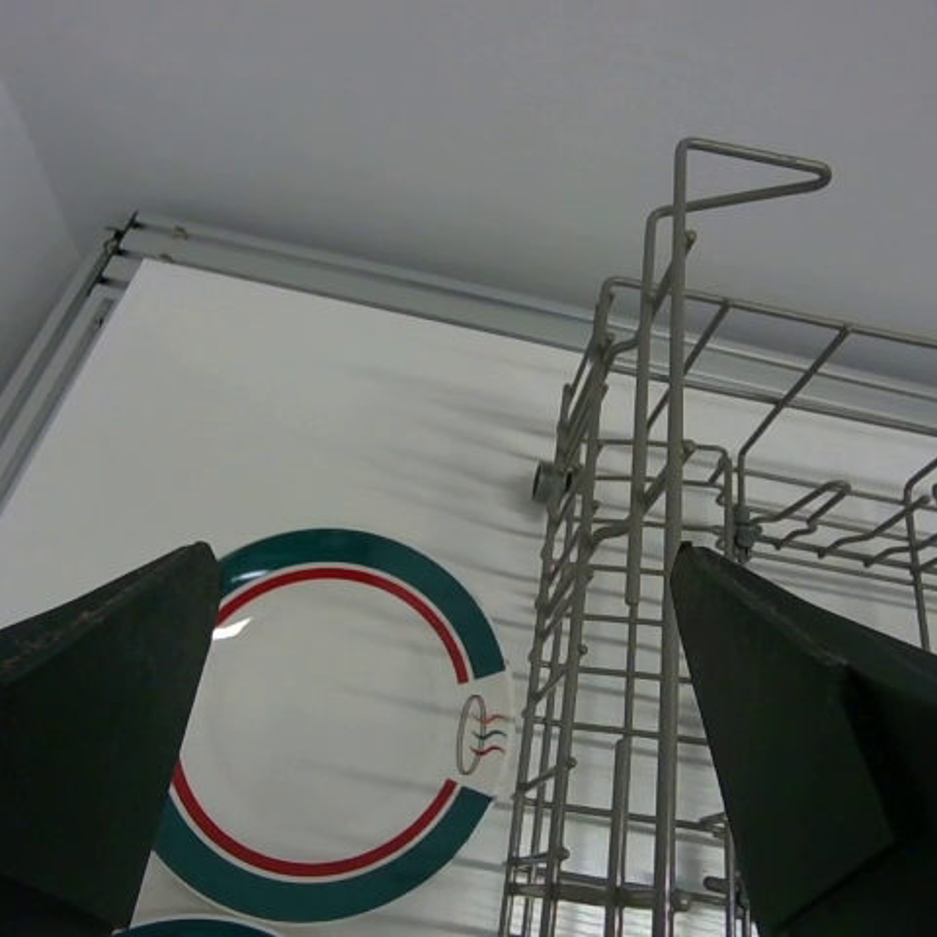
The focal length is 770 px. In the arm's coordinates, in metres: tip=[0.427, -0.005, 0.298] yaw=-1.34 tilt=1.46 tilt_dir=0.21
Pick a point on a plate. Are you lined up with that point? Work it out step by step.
Plate: at (348, 731)
Spot straight below the gripper: (387, 814)
Gap right in the image ≈ -0.022 m
Gap up in the image ≈ 0.041 m
Image right, in the arm's axes = (cos(yaw), sin(yaw)) = (cos(-1.34), sin(-1.34)) = (0.229, -0.973)
Image up, in the arm's axes = (-sin(yaw), cos(yaw)) = (0.973, 0.229)
Move = gap right × image right + gap up × image up = -0.022 × (0.229, -0.973) + 0.041 × (0.973, 0.229) = (0.035, 0.031) m
New position = tip + move = (0.427, -0.005) + (0.035, 0.031) = (0.462, 0.026) m
Distance to move = √(0.035² + 0.031²) = 0.047 m
Lined up (within 0.02 m)? 0.047 ≥ 0.02, so no
